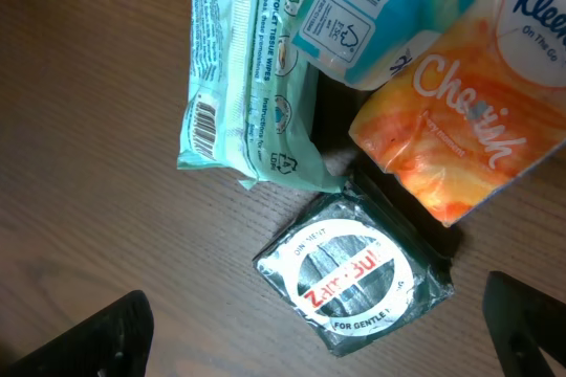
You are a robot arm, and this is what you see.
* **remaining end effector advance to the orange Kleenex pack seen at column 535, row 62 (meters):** 0.031
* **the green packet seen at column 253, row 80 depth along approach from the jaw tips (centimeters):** 4.7
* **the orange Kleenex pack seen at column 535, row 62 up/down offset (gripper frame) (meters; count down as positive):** -0.064
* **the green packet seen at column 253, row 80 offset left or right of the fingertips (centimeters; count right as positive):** -1.8
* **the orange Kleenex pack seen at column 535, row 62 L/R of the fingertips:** right
